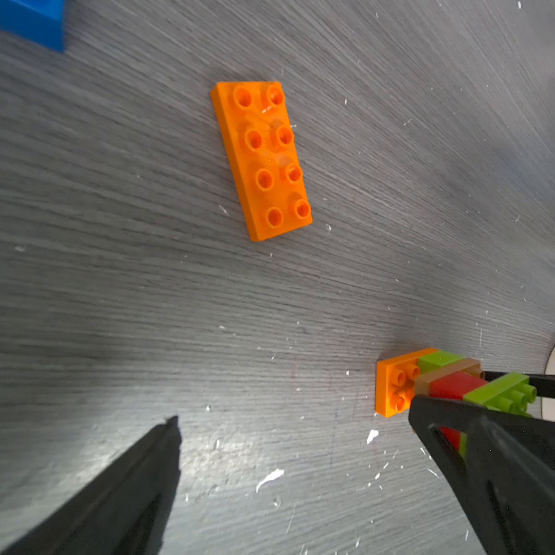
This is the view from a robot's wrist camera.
### How far should the hand move laterally to line up with the orange oblong brick seen at (260, 159)?
I'd say 1.0 inches left.

### What's the distance from my viewpoint to the orange oblong brick seen at (260, 159)?
That's 5.5 inches.

### From the camera's perspective on the wrist, up or down to point at the orange oblong brick seen at (260, 159)?
Up, as the camera sees it.

